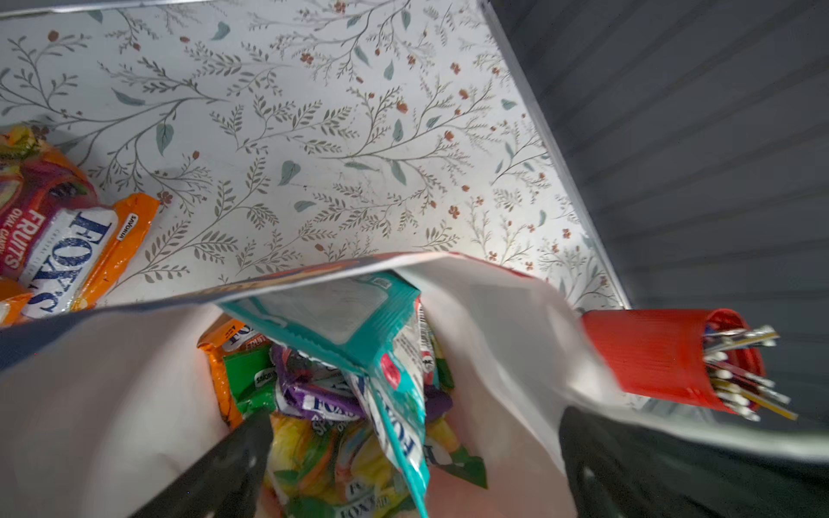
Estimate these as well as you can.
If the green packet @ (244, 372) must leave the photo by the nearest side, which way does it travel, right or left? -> Left
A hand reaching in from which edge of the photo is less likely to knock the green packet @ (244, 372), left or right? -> Right
